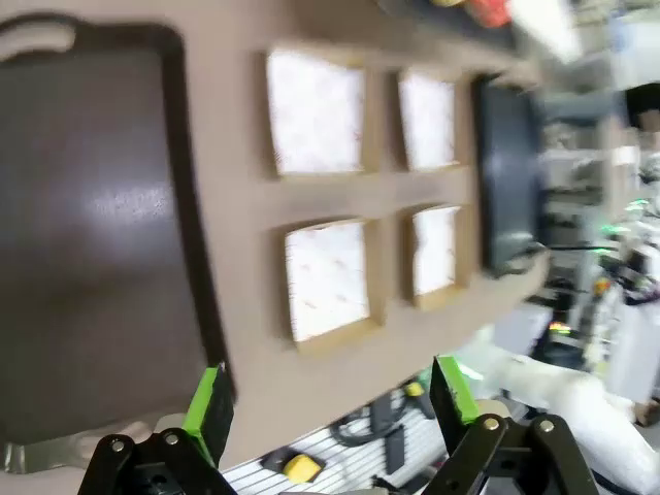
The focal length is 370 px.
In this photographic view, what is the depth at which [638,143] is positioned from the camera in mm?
1865

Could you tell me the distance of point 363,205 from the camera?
1.493 ft

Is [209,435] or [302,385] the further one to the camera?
[302,385]

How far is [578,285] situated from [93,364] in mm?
2301

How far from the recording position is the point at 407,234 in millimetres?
508

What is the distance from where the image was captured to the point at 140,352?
316mm

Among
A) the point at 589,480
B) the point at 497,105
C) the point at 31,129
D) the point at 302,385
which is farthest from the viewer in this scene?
the point at 497,105

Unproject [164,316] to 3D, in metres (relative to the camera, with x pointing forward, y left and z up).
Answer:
(0.326, 0.155, -0.060)

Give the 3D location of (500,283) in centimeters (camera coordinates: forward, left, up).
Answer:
(69.8, -34.8, -6.2)

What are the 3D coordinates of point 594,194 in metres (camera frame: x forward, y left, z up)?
(2.033, -1.783, 0.387)

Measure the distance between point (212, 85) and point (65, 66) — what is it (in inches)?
5.72

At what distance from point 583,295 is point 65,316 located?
2.369m

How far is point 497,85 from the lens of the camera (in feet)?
2.008

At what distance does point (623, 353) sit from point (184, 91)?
8.586 ft

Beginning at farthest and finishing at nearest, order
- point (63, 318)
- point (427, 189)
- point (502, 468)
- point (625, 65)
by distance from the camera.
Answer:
point (625, 65) → point (427, 189) → point (63, 318) → point (502, 468)

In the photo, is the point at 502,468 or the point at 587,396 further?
the point at 587,396

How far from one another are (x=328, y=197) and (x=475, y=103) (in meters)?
0.357

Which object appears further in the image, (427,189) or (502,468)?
(427,189)

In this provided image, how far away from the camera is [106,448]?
80mm

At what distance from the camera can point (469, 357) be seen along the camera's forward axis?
0.873 m

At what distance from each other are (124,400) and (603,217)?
8.117 ft

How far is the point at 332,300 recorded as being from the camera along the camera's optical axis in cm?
44.6

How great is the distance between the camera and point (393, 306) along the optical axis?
20.15 inches
